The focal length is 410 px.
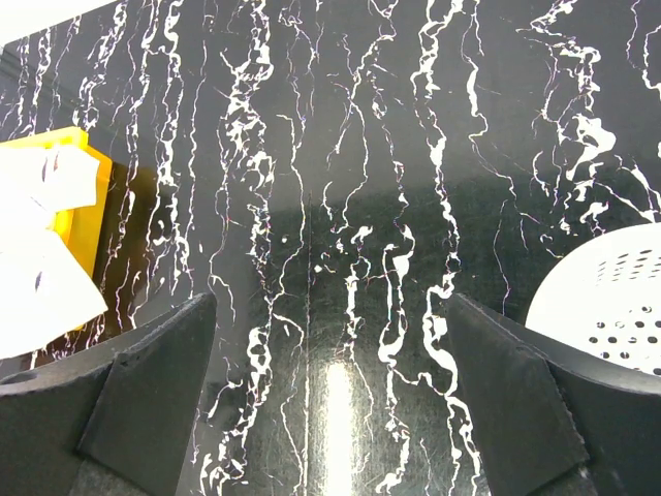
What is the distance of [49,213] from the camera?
438 millimetres

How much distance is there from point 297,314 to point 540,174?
24.5 centimetres

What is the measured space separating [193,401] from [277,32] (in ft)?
1.532

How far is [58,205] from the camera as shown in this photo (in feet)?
1.431

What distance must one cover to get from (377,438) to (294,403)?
3.15 inches

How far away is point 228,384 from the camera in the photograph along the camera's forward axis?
391 mm

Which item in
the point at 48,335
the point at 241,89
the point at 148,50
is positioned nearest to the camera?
the point at 48,335

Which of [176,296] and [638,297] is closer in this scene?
[638,297]

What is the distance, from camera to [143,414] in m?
0.093

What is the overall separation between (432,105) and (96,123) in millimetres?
460

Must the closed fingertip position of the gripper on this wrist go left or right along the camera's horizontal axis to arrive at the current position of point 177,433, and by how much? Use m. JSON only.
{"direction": "left", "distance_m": 0.043}

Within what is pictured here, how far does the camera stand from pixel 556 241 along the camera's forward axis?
12.55 inches

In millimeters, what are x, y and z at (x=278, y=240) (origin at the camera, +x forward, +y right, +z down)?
(409, -57, -12)

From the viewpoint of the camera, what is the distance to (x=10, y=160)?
468 millimetres

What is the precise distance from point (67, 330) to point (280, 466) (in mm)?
265

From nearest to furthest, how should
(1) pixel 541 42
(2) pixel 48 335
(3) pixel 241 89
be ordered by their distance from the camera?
(1) pixel 541 42
(2) pixel 48 335
(3) pixel 241 89

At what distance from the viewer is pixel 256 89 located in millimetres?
467

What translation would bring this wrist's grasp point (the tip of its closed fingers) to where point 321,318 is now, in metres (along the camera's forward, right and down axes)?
(0.224, -0.010, 0.042)

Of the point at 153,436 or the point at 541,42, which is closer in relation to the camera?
the point at 153,436

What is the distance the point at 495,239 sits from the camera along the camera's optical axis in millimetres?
335

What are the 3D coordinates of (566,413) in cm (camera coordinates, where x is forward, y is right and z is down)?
(7.4, 4.3, 3.0)

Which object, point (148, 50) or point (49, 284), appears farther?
point (148, 50)

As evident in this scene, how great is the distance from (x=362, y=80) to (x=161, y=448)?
15.64 inches

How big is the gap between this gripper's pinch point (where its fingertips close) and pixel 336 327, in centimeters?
22.3

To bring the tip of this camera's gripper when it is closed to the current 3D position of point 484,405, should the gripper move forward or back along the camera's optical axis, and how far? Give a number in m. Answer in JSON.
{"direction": "back", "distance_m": 0.036}

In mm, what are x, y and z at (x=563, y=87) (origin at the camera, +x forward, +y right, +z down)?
(345, 197, -142)

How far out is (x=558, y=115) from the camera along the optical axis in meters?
0.341
